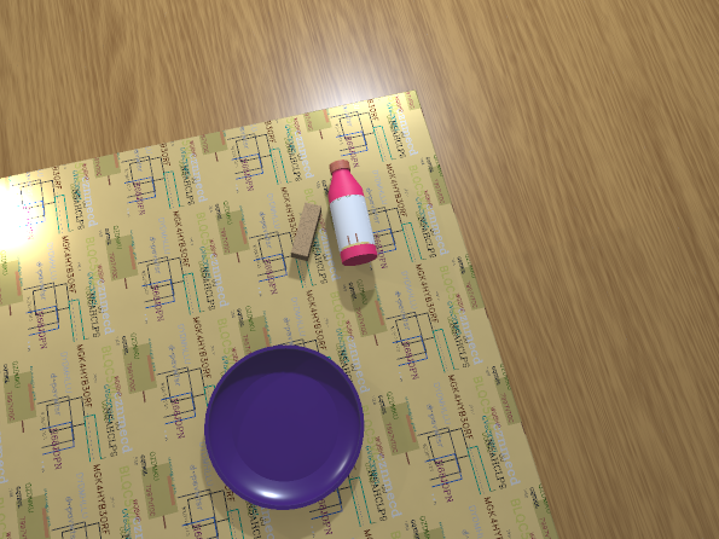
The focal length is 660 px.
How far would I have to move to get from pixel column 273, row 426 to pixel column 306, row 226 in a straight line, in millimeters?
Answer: 279mm
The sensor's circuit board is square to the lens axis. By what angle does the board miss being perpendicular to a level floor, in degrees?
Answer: 74 deg
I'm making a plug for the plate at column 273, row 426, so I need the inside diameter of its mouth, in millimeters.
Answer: 199mm
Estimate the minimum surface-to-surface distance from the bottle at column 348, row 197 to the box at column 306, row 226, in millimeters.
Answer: 12mm
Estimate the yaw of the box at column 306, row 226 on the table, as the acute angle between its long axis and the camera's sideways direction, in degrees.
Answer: 76 deg
